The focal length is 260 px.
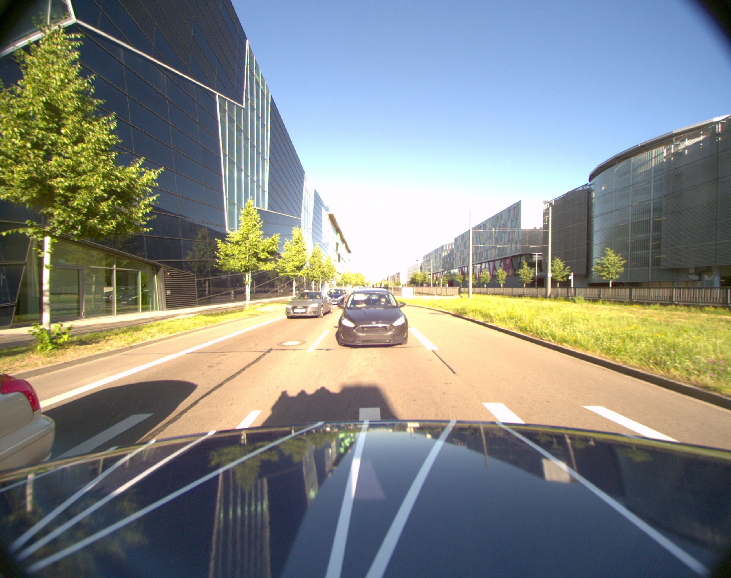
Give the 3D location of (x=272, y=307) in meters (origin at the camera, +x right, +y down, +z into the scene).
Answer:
(-7.05, 1.19, 19.22)

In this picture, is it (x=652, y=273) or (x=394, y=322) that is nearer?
(x=394, y=322)

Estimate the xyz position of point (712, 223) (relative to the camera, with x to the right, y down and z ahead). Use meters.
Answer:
(45.79, -9.03, 34.03)

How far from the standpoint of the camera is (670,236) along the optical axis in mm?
38754

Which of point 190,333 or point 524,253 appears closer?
point 190,333

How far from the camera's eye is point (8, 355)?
20.3 ft

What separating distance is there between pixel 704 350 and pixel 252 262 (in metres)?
18.0

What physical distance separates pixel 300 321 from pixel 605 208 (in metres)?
62.7

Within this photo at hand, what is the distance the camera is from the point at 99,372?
5.47 m

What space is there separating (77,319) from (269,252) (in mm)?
9434

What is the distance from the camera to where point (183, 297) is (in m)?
18.0

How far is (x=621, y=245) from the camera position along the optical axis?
45.4 metres

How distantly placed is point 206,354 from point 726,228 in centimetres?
5867

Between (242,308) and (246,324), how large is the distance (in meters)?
7.53

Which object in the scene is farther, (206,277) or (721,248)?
(721,248)

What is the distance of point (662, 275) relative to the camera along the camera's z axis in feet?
133

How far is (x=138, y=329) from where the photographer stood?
9.72 metres

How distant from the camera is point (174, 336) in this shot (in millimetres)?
8704

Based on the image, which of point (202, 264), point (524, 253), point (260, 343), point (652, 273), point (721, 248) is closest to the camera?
point (260, 343)

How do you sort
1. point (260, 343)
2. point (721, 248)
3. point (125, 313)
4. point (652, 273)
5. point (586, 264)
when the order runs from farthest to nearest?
point (586, 264) → point (652, 273) → point (721, 248) → point (125, 313) → point (260, 343)

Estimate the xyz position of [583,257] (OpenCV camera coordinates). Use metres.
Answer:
(45.76, -7.29, 54.30)

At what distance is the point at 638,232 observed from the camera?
43037mm

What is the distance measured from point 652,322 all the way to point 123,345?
19.7 metres
